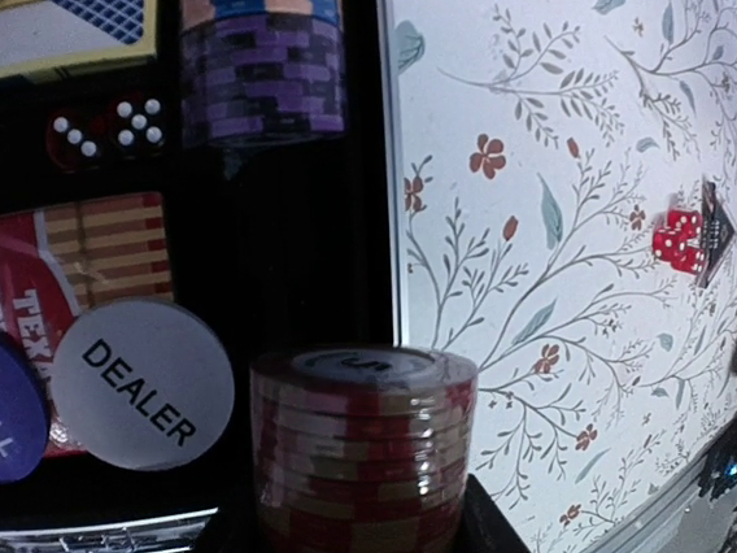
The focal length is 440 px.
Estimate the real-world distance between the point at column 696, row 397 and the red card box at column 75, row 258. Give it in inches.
15.6
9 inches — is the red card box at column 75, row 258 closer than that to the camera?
Yep
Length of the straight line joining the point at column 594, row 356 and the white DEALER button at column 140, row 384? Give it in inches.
8.0
